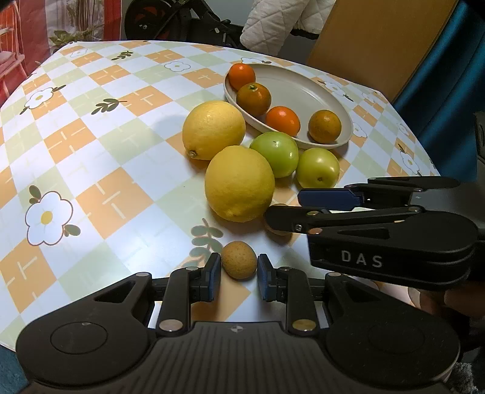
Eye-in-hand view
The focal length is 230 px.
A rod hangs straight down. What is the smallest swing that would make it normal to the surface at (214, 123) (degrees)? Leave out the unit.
24
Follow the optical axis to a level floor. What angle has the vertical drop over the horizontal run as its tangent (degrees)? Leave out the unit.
55
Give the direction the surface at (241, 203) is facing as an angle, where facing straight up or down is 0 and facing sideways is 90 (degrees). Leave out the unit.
60
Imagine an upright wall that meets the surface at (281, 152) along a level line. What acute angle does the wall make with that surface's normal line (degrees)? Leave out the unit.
31
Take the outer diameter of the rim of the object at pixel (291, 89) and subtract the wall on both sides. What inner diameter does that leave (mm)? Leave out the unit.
190
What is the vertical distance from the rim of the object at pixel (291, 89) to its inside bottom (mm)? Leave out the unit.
22
